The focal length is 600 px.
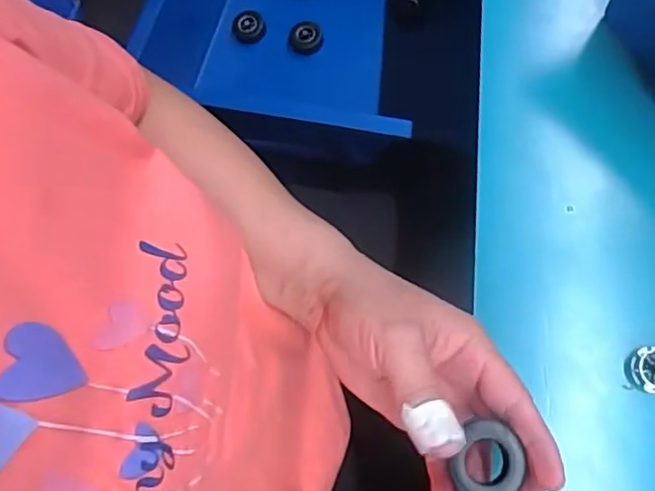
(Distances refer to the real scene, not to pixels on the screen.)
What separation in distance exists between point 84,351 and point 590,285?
0.279 m

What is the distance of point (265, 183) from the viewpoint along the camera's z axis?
0.376 meters

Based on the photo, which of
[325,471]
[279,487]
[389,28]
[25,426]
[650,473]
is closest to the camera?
[25,426]

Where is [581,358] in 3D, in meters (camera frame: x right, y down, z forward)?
(0.153, 0.067, 0.349)

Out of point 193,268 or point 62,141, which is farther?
point 193,268

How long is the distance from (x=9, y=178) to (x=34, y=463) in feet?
0.323

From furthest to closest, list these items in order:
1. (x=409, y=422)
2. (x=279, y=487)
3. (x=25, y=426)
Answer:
(x=279, y=487) > (x=409, y=422) > (x=25, y=426)

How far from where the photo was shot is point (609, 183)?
0.376 metres

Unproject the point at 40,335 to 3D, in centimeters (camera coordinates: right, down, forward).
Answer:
(-9.9, 3.0, 23.1)

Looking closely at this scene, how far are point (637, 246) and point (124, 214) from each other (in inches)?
11.75

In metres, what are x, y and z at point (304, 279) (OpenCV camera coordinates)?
(-0.011, 0.018, 0.334)

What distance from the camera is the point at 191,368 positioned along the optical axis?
0.939 ft

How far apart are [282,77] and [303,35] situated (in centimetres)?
5.5

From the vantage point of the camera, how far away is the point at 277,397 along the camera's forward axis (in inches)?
15.39

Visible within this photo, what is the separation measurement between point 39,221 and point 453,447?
0.639ft

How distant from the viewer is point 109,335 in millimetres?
252

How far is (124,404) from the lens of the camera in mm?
254

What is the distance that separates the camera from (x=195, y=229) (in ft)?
0.983

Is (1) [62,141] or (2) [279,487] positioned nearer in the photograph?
(1) [62,141]

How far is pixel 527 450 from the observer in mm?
283

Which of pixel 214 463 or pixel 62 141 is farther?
pixel 214 463

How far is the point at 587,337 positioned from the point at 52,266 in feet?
0.937

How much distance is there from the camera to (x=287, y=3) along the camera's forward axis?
738mm
